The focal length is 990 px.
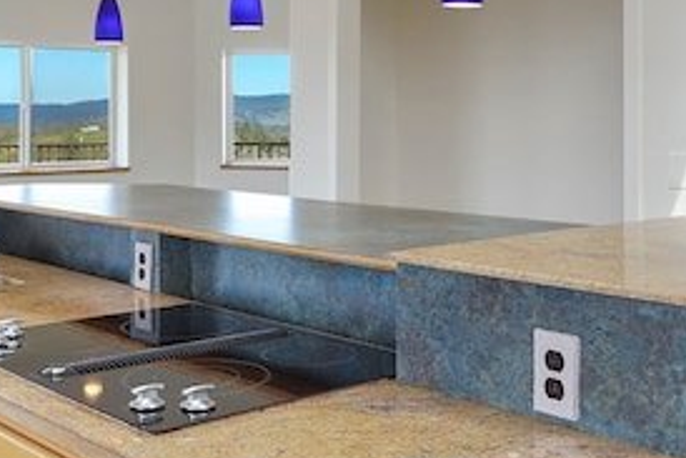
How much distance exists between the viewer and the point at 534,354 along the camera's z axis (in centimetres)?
141

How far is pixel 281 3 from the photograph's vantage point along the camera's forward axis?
30.5 ft

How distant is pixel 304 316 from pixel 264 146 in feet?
26.8

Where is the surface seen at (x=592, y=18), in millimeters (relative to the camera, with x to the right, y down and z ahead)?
(1131, -955, 4421)

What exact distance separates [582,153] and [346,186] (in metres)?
1.10

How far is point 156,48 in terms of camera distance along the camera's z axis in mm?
9580

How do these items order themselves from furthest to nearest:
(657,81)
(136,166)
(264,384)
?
(136,166) → (657,81) → (264,384)

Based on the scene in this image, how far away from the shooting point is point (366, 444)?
1.32 metres

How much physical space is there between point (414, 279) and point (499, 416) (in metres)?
0.27

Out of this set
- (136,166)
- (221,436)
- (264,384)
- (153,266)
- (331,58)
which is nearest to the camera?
(221,436)

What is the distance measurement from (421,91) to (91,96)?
529 cm

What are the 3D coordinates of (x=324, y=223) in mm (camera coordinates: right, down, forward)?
(-42, -12, 2257)

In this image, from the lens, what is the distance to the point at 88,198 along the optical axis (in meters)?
3.05

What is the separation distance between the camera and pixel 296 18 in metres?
4.51

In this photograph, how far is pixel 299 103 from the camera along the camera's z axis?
4538 millimetres

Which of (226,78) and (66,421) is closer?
(66,421)

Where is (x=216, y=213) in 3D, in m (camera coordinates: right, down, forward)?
(-0.32, -0.04, 2.50)

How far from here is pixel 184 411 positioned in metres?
1.46

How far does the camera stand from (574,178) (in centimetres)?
455

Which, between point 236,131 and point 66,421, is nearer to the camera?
point 66,421

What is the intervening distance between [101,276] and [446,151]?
254cm

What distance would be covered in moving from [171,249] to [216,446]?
120 centimetres

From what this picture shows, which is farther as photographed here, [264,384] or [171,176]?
[171,176]
